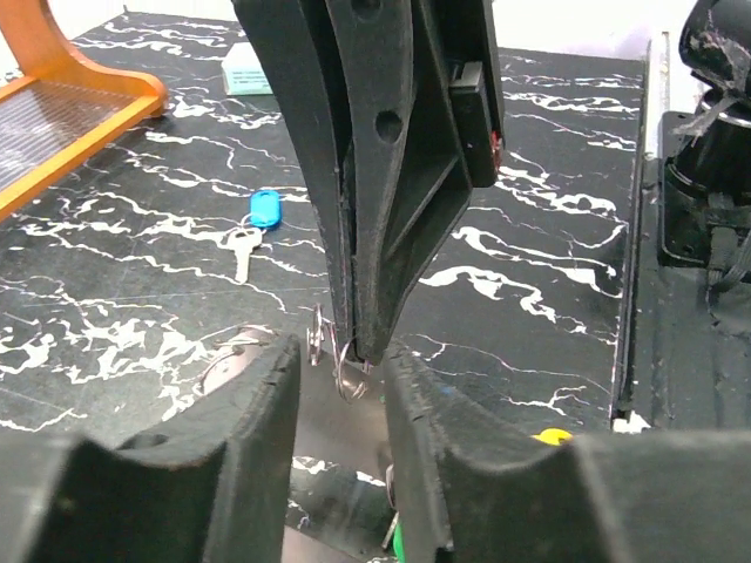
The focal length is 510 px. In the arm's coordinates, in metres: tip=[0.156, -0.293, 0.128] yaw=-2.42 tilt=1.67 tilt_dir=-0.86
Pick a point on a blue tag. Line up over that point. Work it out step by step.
Blue tag: pixel (265, 202)
Going straight down, the gripper lands at: (355, 506)
Offset right in the picture: about -0.066 m
Offset up in the picture: about 0.227 m
Picture right, in the arm's axes = (cos(yaw), sin(yaw)) = (cos(-2.42), sin(-2.42)) = (-0.751, -0.661)
Picture up, in the arm's axes = (-sin(yaw), cos(yaw)) = (0.661, -0.751)
Move = offset right * picture right + offset up * picture up = -0.066 * (-0.751, -0.661) + 0.227 * (0.661, -0.751) = (0.200, -0.127) m
Target = tip + move = (0.156, -0.293) + (0.200, -0.127) = (0.356, -0.420) m
Distance to move = sqrt(0.200^2 + (-0.127)^2) = 0.237 m
Lined up before moving (within 0.02 m)? 0.237 >= 0.02, so no
